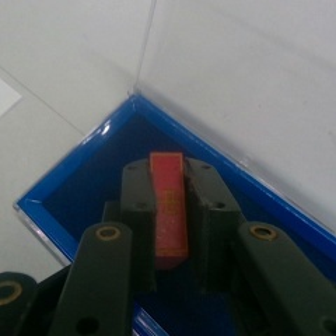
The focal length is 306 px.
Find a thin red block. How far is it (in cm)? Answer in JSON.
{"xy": [168, 203], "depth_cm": 9.6}
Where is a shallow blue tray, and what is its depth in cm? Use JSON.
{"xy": [75, 174], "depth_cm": 14.6}
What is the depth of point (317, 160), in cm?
15.6
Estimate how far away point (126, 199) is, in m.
0.083
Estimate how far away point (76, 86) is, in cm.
18.7
